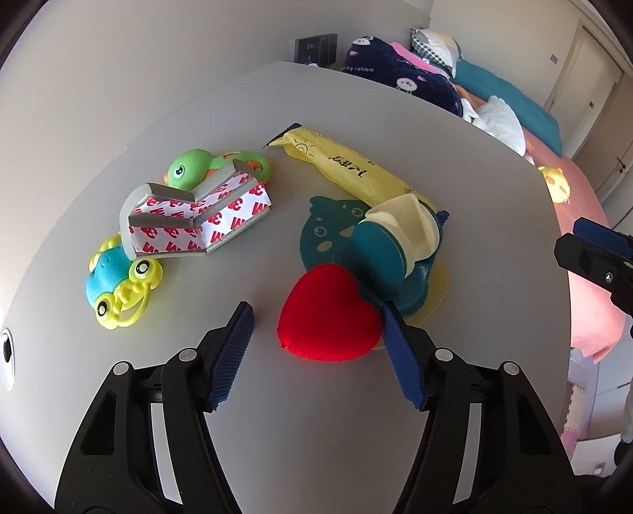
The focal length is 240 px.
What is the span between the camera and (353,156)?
165 mm

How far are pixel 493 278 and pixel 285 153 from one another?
0.636 feet

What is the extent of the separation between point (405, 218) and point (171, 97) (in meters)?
0.294

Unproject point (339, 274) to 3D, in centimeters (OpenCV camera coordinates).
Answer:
(1.0, 1.0, 11.2)

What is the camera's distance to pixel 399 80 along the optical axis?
0.414 meters

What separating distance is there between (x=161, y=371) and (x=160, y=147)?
0.218 metres

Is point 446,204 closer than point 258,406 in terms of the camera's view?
No

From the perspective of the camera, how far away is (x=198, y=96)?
0.247 meters

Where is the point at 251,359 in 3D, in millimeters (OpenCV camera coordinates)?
(-33, 54, 112)

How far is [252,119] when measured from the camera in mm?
219

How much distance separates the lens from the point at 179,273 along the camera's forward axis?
0.429 ft

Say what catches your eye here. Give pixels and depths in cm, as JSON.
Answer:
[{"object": "teal plastic tape dispenser", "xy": [376, 253], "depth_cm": 10.7}, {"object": "green toy", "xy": [190, 168], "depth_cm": 13.8}, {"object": "blue-and-yellow toy", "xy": [115, 283], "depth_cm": 9.5}, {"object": "red heart-shaped cushion", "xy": [326, 314], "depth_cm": 10.3}, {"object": "pale grey counter", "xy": [455, 150], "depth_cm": 22.9}]

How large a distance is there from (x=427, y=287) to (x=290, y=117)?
205 millimetres

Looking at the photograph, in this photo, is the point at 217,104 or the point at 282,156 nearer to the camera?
the point at 282,156

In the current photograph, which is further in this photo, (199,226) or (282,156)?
(282,156)

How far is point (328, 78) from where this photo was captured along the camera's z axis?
29.6 centimetres

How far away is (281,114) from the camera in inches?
8.91

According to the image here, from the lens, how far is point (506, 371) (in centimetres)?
5.9
